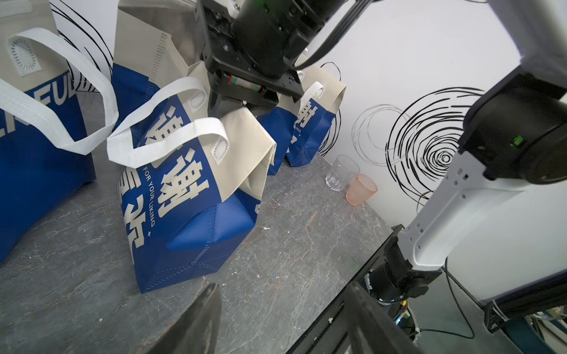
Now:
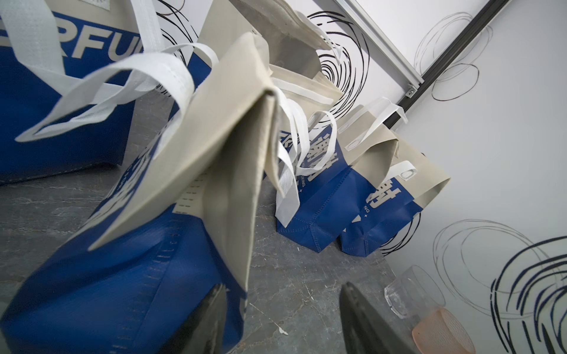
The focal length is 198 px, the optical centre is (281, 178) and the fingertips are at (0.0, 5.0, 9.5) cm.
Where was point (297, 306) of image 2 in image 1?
[270, 212]
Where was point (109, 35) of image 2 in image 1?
[50, 88]
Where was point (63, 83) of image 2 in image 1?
[78, 147]
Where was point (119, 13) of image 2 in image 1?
[48, 65]
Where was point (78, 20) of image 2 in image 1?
[29, 91]
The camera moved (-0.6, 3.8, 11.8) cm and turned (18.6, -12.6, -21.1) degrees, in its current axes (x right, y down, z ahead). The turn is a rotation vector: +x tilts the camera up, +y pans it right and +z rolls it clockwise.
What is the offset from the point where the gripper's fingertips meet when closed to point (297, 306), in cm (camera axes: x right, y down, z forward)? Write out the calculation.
In image 1: (270, 212)
Lens distortion: small, but non-square pixels can throw off triangulation
Depth by eye ≈ 31.8 cm
Right of the camera ≈ 2.5 cm
Down from the camera ≈ 19.1 cm
Offset = (right, down, depth) - fingertips = (2.5, 19.1, 31.8) - (0.0, 5.0, 9.5) = (2.5, 14.1, 22.3) cm
Would closing now pinch that exact spot? no
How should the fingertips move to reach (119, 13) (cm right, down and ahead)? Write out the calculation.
In image 1: (48, 65)
Lens distortion: small
Corrected for the turn = (48, 65) rotated by (-18.6, 12.6, 21.1) degrees = (182, 103)
Disparity in y = 103 - 13 = 90 px
Pixels from centre = 103 - 178 = -75 px
Depth = (focal length * move down - pixels from centre * move ahead) / disparity = (198 * 3.8 - (-75) * 11.8) / 90 = (752.4 - (-885)) / 90 = 1637.4 / 90 = 18.2 cm
Right of the camera ≈ -14.9 cm
Down from the camera ≈ -14.3 cm
Offset = (right, down, depth) - fingertips = (-14.9, -14.3, 18.2) - (0.0, 5.0, 9.5) = (-14.9, -19.3, 8.7) cm
Would closing now pinch that exact spot? no
